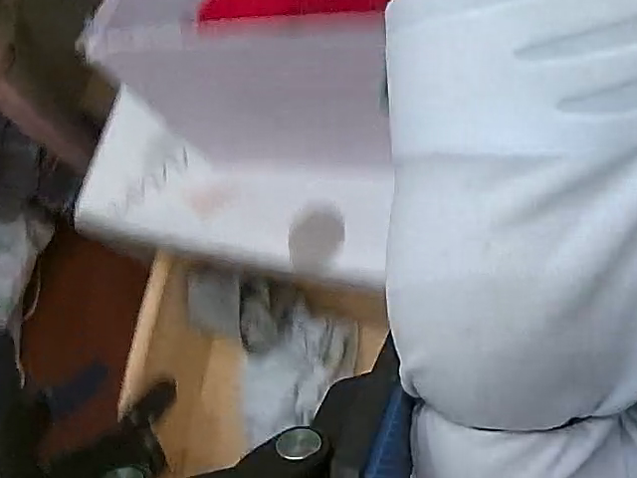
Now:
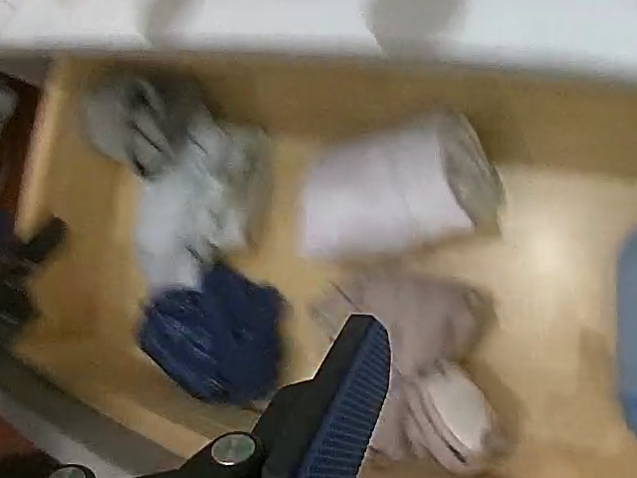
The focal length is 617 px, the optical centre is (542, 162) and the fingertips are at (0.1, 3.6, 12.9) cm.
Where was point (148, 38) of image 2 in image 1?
[292, 261]
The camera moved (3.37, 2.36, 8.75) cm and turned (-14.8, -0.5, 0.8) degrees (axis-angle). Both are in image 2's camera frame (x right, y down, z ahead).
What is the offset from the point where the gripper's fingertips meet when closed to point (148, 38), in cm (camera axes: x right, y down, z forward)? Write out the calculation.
Match in image 1: (292, 261)
Lens distortion: too large to triangulate
Estimated depth: about 19.6 cm
Right of the camera: about -14.9 cm
Down from the camera: about -4.7 cm
Offset = (right, down, depth) - fingertips = (-14.9, -4.7, 19.6) - (0.1, 3.6, 12.9) = (-15.0, -8.3, 6.7) cm
Between the fingers? no
